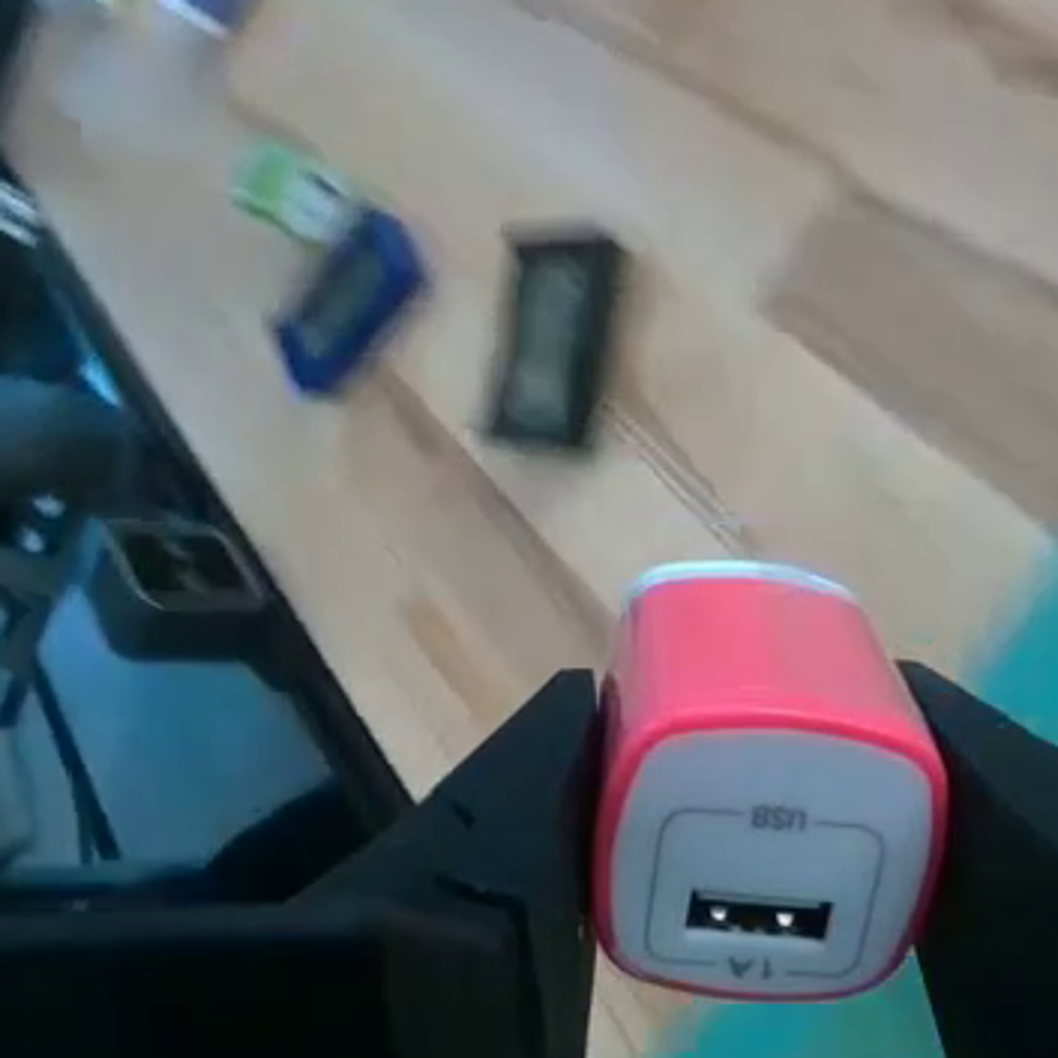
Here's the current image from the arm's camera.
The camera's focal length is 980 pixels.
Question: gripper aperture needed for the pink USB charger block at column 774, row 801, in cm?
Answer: I'd estimate 2.8 cm.

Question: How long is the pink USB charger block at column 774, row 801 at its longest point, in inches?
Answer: close to 1.6 in

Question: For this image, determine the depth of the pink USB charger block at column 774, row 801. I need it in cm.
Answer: Roughly 8.0 cm from the viewpoint.

